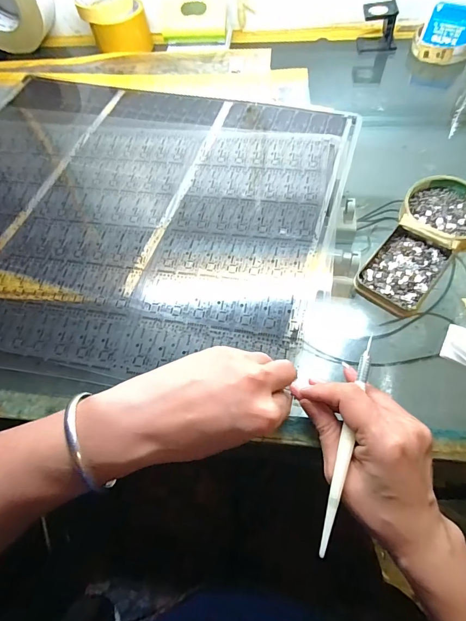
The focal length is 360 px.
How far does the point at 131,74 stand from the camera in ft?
1.796

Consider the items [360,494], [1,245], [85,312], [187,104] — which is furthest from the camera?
[187,104]

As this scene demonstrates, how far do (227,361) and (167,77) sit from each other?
0.504 meters

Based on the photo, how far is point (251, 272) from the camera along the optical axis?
1.145ft

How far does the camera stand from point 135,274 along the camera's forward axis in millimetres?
362

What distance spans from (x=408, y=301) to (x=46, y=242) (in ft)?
1.236

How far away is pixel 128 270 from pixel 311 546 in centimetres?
39.2

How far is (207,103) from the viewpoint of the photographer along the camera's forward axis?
0.487 meters

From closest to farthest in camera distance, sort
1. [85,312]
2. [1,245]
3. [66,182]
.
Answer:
[85,312] < [1,245] < [66,182]

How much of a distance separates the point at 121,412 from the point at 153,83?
521 millimetres

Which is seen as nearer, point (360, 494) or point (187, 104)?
point (360, 494)

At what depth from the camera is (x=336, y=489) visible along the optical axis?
0.775ft

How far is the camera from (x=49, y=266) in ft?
1.238

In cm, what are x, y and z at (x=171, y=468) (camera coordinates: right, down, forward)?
(-8.7, 22.6, 51.3)

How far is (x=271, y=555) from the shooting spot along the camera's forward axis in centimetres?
44.6

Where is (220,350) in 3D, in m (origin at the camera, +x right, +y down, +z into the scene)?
(-0.008, 0.027, 0.239)

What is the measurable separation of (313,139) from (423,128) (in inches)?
16.48

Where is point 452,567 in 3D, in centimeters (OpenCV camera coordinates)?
(14.1, 16.6, 22.7)

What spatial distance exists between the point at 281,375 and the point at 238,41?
0.604 m

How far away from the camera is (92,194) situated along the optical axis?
1.402ft

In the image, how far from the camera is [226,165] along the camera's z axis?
0.429 metres

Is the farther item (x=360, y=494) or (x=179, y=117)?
(x=179, y=117)
